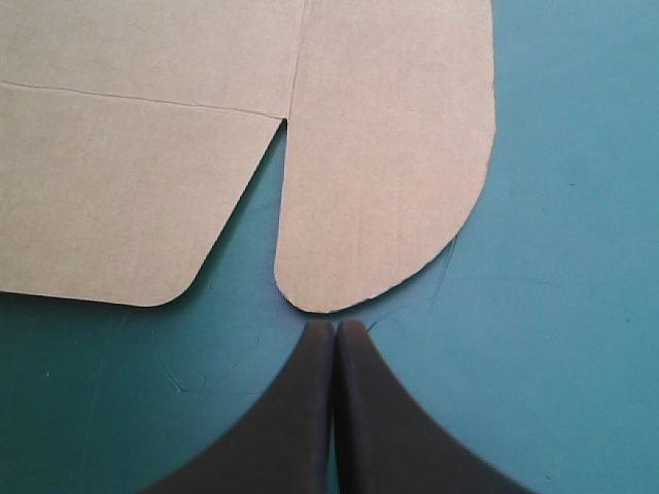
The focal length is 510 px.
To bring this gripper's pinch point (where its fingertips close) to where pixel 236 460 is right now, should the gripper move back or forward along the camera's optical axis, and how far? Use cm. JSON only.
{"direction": "back", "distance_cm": 5.7}

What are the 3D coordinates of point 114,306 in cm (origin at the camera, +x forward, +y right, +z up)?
(21.1, -8.8, -3.4)

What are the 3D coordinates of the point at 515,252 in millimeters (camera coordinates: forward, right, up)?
(214, 78, -12)

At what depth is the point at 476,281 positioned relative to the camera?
21.0 cm

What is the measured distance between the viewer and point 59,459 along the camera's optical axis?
0.633 ft

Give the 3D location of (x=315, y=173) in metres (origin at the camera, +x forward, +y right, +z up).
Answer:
(0.225, -0.006, 0.022)

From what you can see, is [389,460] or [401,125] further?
[401,125]

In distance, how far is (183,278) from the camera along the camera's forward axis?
0.211 metres

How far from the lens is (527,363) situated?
0.647 ft

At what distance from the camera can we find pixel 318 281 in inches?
8.20

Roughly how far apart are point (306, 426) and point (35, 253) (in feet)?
0.606

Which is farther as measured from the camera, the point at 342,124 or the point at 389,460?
the point at 342,124

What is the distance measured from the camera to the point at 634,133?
23.5 cm

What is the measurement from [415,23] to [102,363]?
210mm

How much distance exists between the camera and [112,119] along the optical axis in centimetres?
23.7

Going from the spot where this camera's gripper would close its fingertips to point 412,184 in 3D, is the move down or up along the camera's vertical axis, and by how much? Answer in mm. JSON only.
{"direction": "up", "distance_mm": 49}

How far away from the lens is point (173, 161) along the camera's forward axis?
0.749ft

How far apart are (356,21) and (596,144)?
0.418 feet

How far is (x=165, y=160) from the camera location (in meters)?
0.228

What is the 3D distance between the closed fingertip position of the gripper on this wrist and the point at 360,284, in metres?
0.086

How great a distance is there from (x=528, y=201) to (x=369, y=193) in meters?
0.069

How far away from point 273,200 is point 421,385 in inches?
3.88

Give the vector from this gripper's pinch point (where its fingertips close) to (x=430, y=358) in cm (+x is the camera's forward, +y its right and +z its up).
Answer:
(7.6, 3.9, -2.1)

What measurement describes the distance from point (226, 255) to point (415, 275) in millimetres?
81
